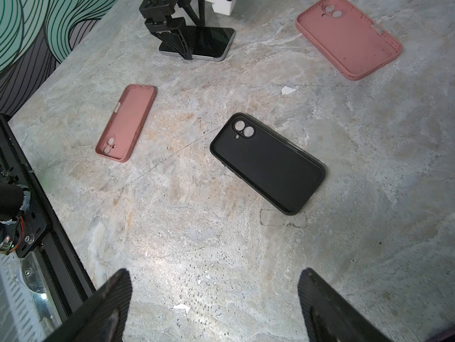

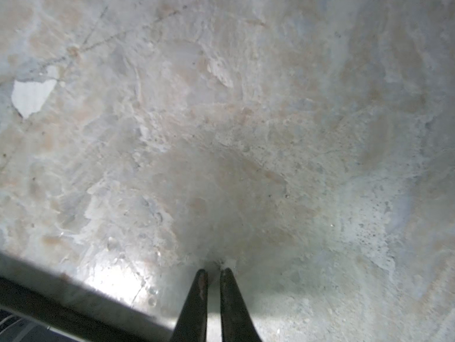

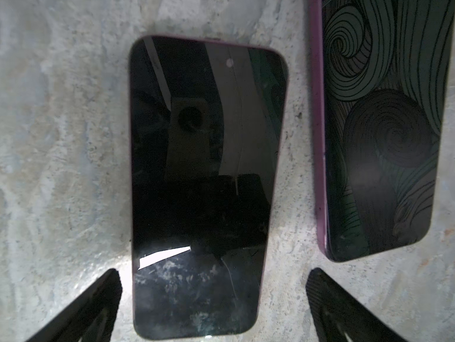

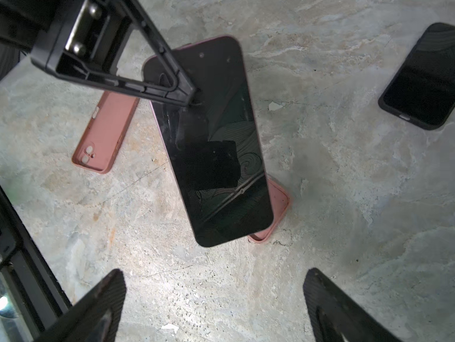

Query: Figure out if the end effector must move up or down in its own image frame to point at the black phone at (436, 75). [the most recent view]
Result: up
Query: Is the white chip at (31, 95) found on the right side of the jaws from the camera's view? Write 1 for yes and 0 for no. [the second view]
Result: 0
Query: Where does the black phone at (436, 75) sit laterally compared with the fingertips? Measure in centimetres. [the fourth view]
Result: right: 30.2 centimeters
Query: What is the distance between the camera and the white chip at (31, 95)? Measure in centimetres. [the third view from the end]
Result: around 8.8 centimeters
